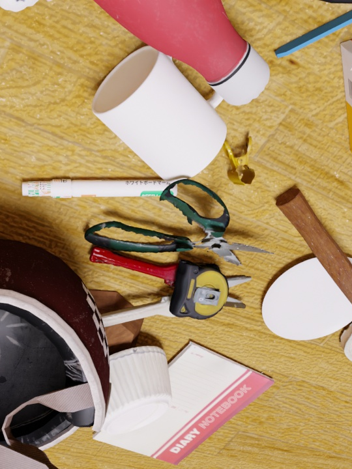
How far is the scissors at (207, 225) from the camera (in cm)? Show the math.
Opposite edges: (86, 230), (268, 252)
Real size across the line of sight ≈ 18.5 cm
Size in the image = √((268 - 86)² + (252 - 230)²) = 183 px
Focal length ≈ 600 px
Distance = focal length × real size / size in the image = 600 × 18.5 / 183 = 60.7 cm
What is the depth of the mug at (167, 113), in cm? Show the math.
Opposite edges: (114, 68), (209, 164)
Real size across the line of sight ≈ 11.4 cm
Size in the image = √((209 - 114)² + (164 - 68)²) = 135 px
Distance = focal length × real size / size in the image = 600 × 11.4 / 135 = 50.7 cm
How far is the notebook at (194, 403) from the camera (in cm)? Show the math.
Opposite edges: (95, 438), (272, 380)
Real size across the line of sight ≈ 25.0 cm
Size in the image = √((272 - 95)² + (438 - 380)²) = 186 px
Distance = focal length × real size / size in the image = 600 × 25.0 / 186 = 80.6 cm
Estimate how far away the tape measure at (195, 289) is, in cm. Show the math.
Opposite edges: (171, 296), (228, 296)
Real size across the line of sight ≈ 6.1 cm
Size in the image = 228 - 171 = 57 px
Distance = focal length × real size / size in the image = 600 × 6.1 / 57 = 64.2 cm
